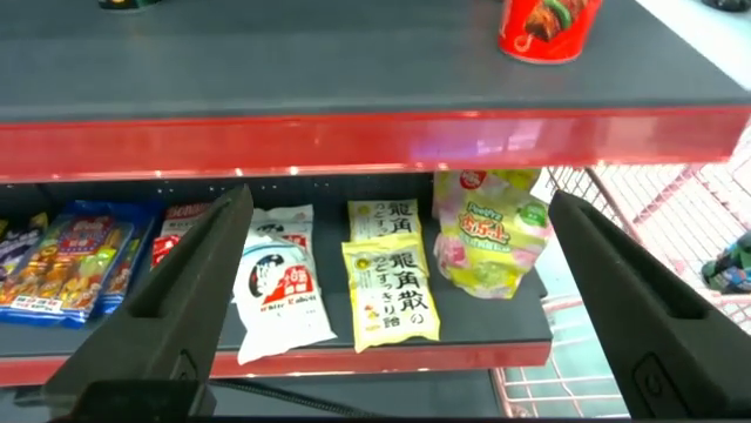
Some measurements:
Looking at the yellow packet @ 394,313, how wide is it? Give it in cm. about 11.6cm
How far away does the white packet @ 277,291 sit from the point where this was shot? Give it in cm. about 54.4cm
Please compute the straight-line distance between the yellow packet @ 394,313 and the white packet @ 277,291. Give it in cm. about 16.9cm
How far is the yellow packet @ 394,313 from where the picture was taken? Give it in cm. about 55.1cm
